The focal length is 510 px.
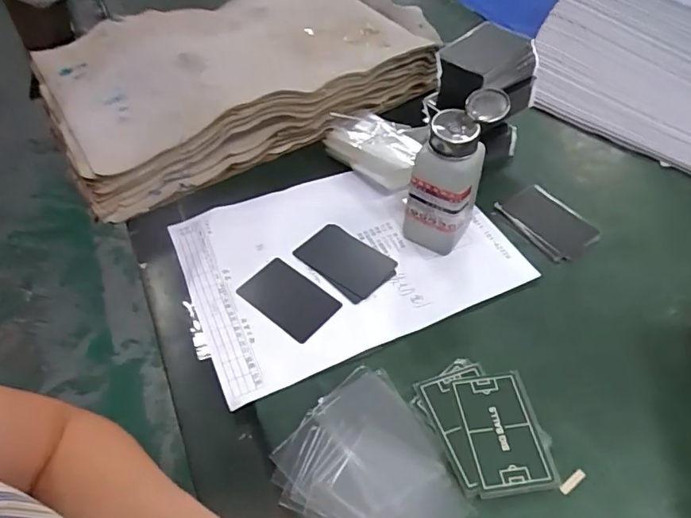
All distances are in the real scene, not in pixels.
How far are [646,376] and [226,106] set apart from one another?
17.72 inches

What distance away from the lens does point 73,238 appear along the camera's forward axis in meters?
1.549

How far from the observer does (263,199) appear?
21.28 inches

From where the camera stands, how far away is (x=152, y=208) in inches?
20.78

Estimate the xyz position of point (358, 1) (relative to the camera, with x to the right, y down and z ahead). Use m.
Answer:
(0.019, -0.375, 0.747)

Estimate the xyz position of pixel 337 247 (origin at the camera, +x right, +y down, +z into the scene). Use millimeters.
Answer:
(-8, -11, 499)

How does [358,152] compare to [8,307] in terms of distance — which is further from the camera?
[8,307]

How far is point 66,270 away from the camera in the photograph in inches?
57.48

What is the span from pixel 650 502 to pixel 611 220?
0.897 feet

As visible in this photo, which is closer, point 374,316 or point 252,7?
point 374,316

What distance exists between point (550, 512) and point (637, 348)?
163mm

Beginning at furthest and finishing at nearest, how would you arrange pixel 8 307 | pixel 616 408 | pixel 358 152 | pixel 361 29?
pixel 8 307 > pixel 361 29 > pixel 358 152 > pixel 616 408

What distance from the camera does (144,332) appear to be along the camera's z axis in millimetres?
1332

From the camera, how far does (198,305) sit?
45.3 cm

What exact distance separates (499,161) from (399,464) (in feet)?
1.237

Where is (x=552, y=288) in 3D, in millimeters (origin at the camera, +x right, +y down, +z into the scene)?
(186, 27, 460)

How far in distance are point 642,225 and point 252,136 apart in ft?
1.352

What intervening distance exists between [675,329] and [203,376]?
1.308 feet

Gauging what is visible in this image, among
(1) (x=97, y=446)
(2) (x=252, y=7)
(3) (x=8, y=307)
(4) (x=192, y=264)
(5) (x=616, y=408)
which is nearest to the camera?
(1) (x=97, y=446)

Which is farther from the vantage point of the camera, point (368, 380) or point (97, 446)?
point (368, 380)

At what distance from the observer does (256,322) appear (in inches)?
17.51

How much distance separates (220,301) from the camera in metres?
0.457

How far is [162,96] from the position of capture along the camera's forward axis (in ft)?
1.766
